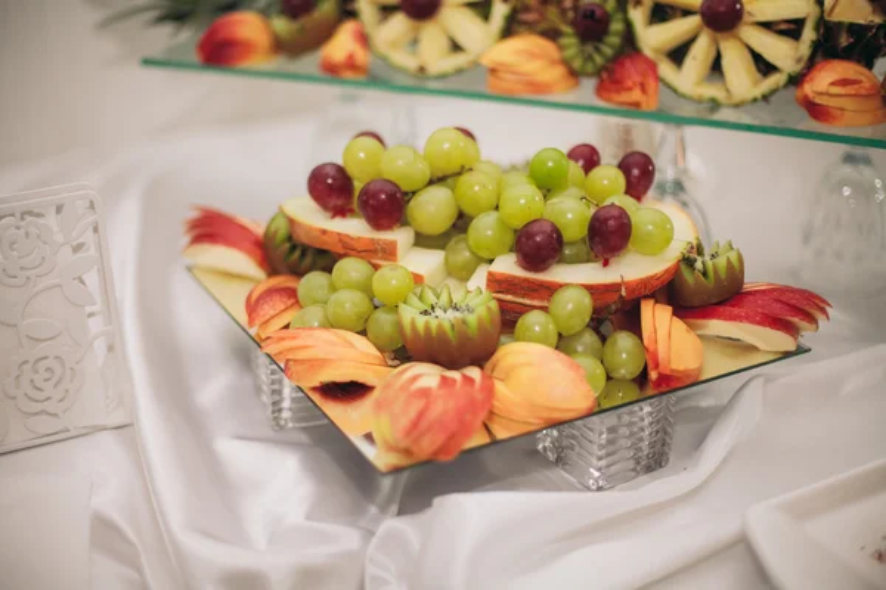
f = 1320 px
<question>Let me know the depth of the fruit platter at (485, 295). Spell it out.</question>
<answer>sixty-seven centimetres</answer>
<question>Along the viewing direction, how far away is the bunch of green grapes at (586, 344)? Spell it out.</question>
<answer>sixty-nine centimetres</answer>
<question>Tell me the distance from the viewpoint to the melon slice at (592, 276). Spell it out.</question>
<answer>seventy centimetres</answer>
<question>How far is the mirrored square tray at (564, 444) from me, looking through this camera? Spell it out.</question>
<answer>seventy-one centimetres</answer>
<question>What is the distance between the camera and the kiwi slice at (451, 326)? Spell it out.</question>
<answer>sixty-six centimetres</answer>
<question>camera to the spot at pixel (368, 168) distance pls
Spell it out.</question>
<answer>seventy-seven centimetres</answer>
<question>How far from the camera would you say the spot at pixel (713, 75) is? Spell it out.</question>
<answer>eighty-five centimetres</answer>
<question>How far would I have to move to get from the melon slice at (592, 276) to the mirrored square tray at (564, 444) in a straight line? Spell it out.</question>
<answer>nine centimetres</answer>
